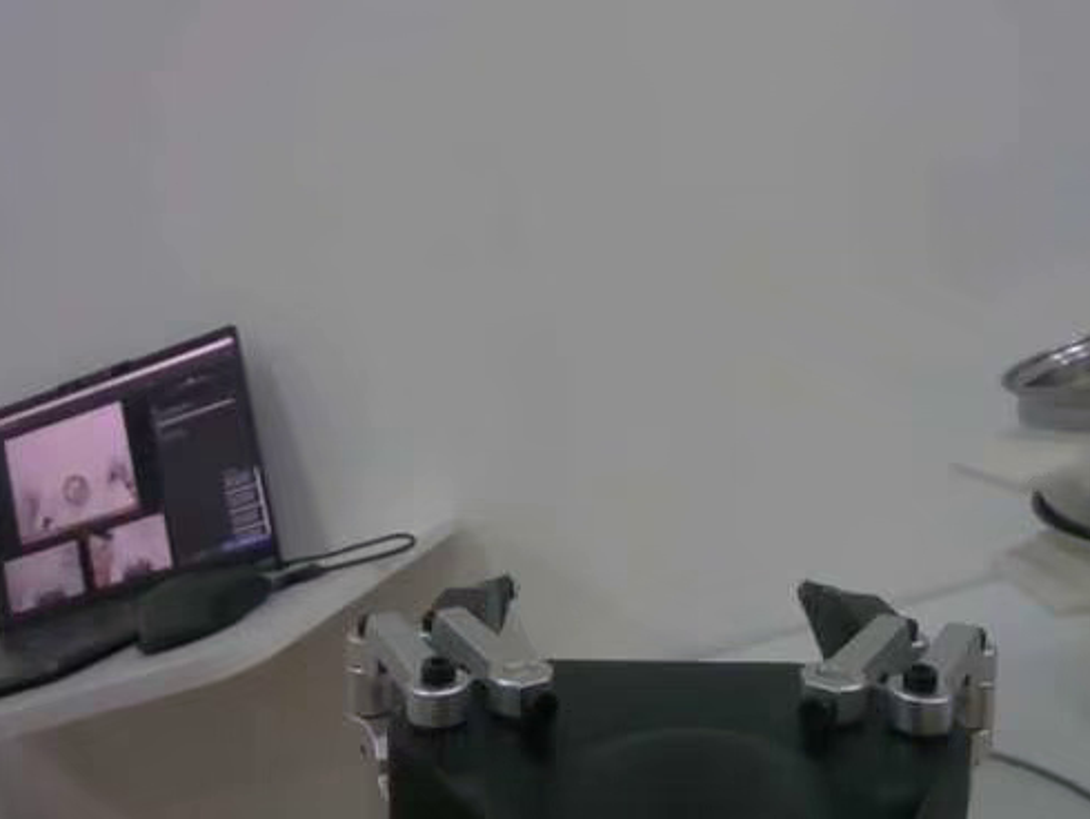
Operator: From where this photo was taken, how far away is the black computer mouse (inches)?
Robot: Around 20.3 inches
